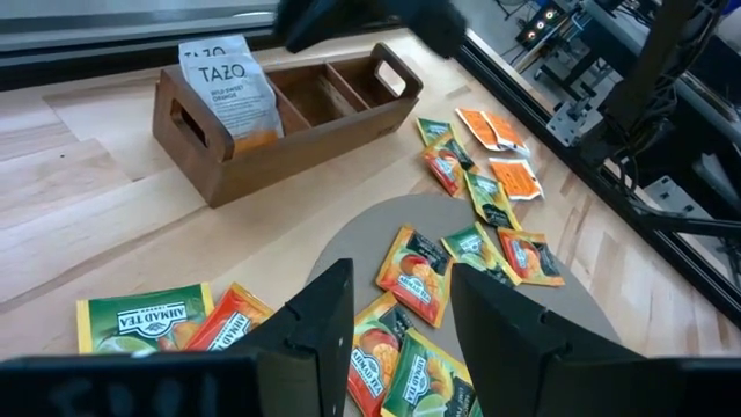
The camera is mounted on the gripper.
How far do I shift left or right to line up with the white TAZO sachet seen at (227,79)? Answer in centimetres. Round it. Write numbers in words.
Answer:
left twelve centimetres
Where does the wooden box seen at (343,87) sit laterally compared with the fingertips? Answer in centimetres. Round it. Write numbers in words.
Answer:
left four centimetres
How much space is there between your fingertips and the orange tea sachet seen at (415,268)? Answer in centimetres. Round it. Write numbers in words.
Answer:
twenty-two centimetres
